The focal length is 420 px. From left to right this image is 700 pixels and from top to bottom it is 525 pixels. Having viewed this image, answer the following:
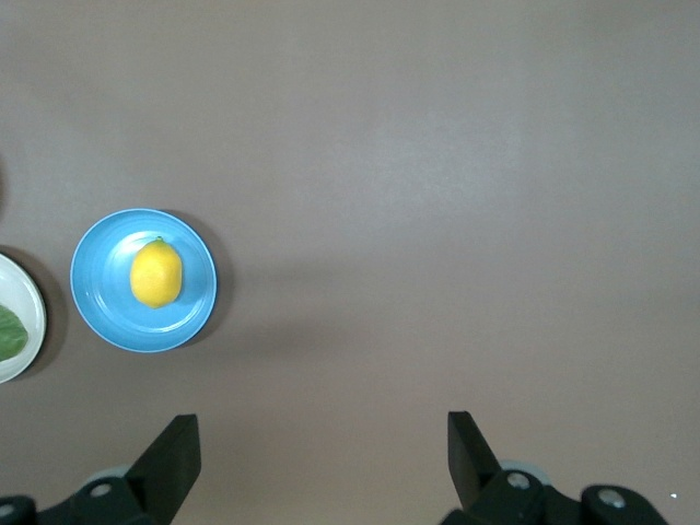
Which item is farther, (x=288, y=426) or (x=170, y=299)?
(x=288, y=426)

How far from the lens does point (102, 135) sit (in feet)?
1.878

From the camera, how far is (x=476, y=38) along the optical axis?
0.560 metres

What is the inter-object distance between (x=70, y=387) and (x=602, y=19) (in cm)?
90.1

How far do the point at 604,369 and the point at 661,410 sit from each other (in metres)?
0.109

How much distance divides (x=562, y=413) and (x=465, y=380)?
0.155 m

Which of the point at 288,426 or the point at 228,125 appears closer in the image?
the point at 228,125

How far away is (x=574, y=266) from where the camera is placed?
59.4cm

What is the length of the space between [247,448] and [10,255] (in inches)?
17.13

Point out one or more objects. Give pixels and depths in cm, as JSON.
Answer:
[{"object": "beige plate", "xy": [36, 315], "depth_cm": 58.4}]

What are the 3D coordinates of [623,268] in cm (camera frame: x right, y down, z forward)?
(38.4, 0.6, 59.5)

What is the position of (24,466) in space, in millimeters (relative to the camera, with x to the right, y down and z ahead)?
(-489, 302, 626)

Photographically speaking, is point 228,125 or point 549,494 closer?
point 549,494

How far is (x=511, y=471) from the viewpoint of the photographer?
10.8cm

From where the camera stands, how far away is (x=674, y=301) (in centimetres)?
60.0

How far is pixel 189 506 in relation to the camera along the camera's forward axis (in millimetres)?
634

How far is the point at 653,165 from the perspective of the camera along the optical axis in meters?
0.578

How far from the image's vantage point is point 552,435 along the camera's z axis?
24.50 inches
